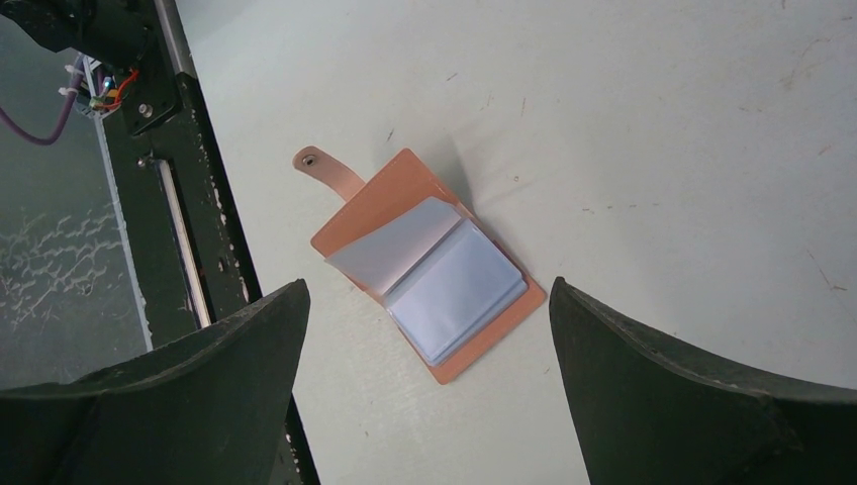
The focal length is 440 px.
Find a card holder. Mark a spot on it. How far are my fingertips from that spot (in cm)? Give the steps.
Where the fingertips would meet: pixel (427, 292), depth ~ 14.9 cm
Card holder: pixel (402, 239), depth ~ 33.7 cm
Forward = object depth - fingertip depth = 33.7 - 14.9 = 18.8 cm
Right of the fingertips ~ -2.1 cm
Down from the fingertips ~ -1.9 cm
Distance = sqrt(forward**2 + right**2 + down**2) = sqrt(18.8**2 + (-2.1)**2 + (-1.9)**2) = 19.0 cm
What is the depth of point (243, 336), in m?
0.10
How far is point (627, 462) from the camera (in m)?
0.09
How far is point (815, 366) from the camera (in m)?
0.27
